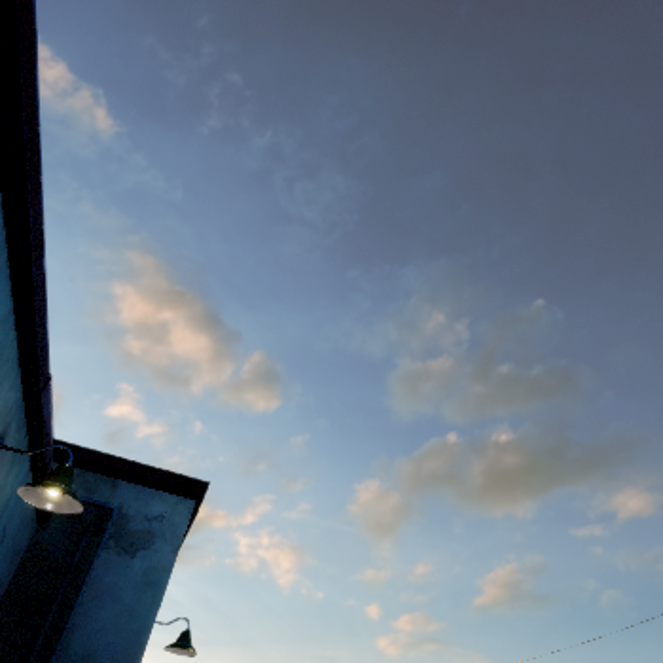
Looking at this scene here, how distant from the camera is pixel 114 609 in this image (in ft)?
23.4

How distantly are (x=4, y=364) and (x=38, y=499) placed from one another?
3.82 ft

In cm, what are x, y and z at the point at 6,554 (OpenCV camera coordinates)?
(-318, 226, 639)

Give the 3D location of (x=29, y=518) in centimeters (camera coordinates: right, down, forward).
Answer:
(-316, 203, 682)

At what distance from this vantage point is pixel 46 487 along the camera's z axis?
459 cm

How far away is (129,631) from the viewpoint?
702 centimetres

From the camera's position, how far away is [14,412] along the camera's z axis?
16.3 ft

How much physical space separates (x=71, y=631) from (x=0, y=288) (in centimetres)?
474

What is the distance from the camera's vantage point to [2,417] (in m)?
4.75

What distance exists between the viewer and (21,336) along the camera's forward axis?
4410 millimetres

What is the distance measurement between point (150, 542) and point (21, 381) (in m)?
3.56

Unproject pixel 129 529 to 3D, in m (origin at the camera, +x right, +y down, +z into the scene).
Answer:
(-2.41, 2.47, 7.68)

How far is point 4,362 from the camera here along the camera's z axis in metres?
4.38

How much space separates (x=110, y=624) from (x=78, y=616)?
1.15 feet

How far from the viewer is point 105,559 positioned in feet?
24.3

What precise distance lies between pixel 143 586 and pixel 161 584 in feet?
0.69

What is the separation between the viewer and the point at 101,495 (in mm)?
7826
